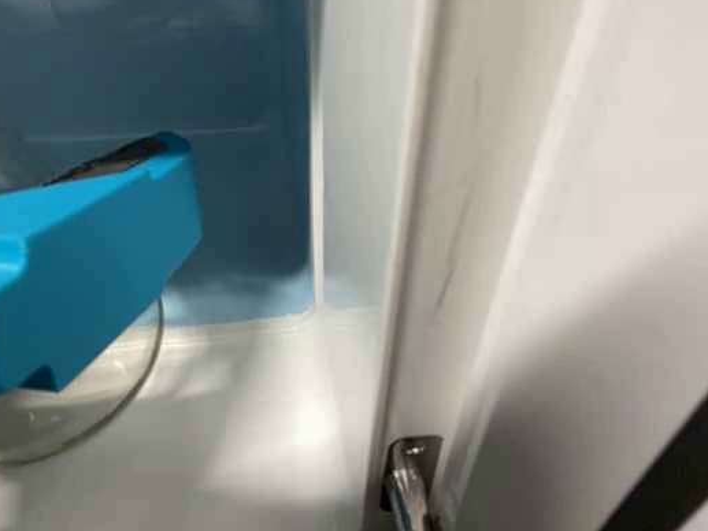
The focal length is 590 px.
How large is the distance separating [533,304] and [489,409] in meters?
0.026

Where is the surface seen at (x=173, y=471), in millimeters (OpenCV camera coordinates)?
(-54, 62, 177)

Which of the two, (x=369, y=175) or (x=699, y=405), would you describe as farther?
(x=369, y=175)

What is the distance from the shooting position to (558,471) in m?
0.089

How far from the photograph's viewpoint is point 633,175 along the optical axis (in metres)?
0.063

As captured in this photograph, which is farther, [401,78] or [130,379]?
[130,379]

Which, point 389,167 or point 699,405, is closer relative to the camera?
point 699,405

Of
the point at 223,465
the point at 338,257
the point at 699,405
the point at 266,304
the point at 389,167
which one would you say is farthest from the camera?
the point at 266,304

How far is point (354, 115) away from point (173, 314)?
13.6 centimetres

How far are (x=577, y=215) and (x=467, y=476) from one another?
6.4 cm

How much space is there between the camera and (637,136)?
61mm

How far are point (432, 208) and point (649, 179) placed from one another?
0.032 meters

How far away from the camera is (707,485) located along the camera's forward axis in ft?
0.215

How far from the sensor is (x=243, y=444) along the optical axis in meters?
0.184

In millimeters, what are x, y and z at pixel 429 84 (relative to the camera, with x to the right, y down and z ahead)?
(9, -22, 74)

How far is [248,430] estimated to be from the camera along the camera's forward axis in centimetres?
18.7

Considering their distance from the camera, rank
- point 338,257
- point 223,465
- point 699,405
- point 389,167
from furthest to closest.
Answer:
point 223,465 > point 338,257 > point 389,167 > point 699,405

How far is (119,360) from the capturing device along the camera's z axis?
0.200 metres

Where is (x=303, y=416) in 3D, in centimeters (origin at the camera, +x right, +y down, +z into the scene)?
(-1.6, 4.8, 18.9)

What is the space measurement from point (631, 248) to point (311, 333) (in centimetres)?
15.6

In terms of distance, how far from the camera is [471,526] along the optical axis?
0.120 meters

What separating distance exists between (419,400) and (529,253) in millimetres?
47

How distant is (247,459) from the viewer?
18.0 centimetres
